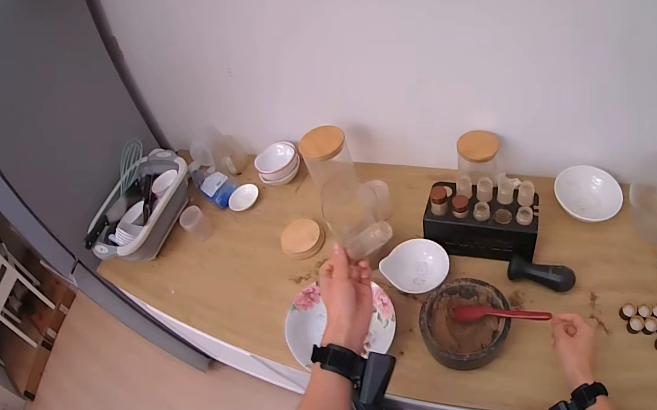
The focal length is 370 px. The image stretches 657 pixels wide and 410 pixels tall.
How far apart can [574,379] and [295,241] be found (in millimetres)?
590

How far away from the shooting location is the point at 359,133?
885 millimetres

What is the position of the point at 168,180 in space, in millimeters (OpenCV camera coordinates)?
(-460, -60, 974)

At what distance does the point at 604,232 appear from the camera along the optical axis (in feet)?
1.869

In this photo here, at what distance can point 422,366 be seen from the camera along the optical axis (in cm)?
56.5

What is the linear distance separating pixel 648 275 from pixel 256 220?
0.884 meters

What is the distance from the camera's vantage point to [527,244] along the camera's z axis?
58.9 centimetres

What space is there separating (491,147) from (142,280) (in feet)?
3.047

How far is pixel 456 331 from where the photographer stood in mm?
521

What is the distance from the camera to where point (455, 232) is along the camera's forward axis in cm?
64.2

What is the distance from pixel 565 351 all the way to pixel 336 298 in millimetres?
342

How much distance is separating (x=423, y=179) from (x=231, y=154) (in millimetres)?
578

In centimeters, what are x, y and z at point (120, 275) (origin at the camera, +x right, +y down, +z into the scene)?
(-62.3, 20.8, 94.6)

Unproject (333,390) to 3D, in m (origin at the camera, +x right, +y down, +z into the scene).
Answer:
(-0.006, 0.222, 0.405)

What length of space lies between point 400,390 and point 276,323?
0.270 metres

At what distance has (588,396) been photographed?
1.146 ft

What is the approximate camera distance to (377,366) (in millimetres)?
421

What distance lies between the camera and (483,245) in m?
0.632
